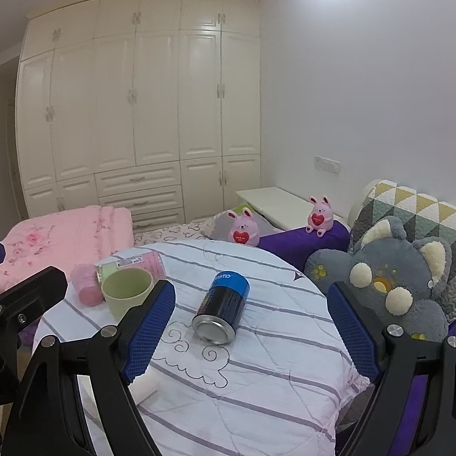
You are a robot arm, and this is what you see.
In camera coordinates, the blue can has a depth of 29 cm.
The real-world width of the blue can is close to 6 cm.
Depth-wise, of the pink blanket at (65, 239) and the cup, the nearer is the cup.
